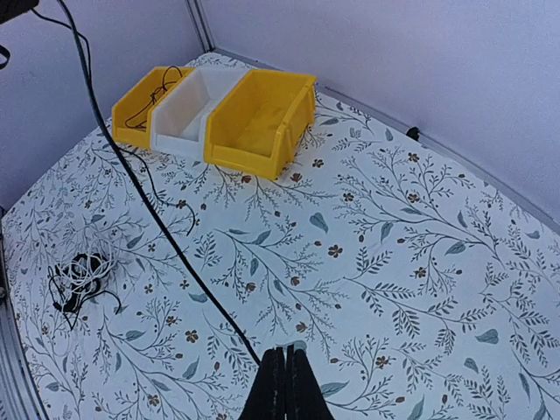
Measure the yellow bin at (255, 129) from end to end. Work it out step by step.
Real span ≈ 13.9 cm
Endpoints: (216, 107), (304, 131)
Span in the image = √((304 − 216)² + (131 − 107)²) = 91 px
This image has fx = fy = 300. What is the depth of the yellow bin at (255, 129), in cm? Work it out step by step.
Distance = focal length × real span ÷ span in the image = 300 × 13.9 ÷ 91 = 45.8 cm
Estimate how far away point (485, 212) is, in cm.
34.6
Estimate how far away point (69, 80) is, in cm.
54.4
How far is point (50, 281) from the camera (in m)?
0.380
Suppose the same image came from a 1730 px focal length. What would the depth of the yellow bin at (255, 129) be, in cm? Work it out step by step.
Distance = focal length × real span ÷ span in the image = 1730 × 13.9 ÷ 91 = 264.3 cm
